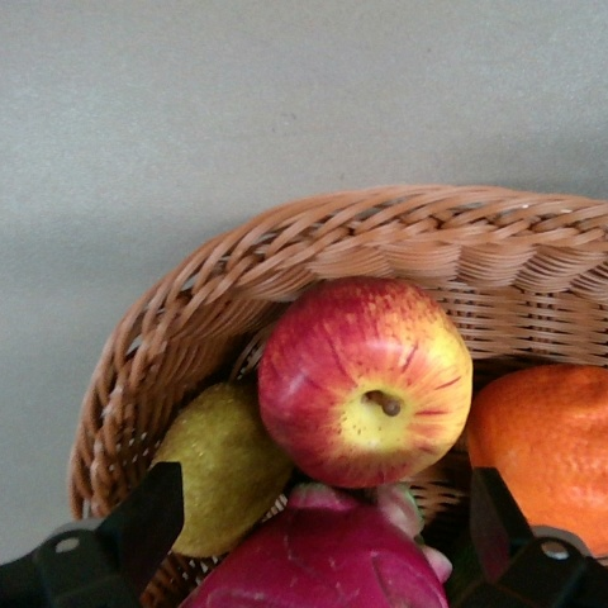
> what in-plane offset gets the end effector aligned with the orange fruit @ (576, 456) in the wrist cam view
Right 3.3 inches and up 0.5 inches
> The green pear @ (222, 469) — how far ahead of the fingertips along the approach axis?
0.3 inches
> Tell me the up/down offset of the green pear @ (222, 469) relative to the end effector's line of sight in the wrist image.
Up 0.2 inches
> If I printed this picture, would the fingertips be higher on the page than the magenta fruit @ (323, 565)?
Yes
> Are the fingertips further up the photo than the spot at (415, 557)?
Yes
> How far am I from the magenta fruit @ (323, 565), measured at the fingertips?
0.9 inches
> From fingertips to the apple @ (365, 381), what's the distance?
1.8 inches
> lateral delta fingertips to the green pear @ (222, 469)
Left 1.5 inches
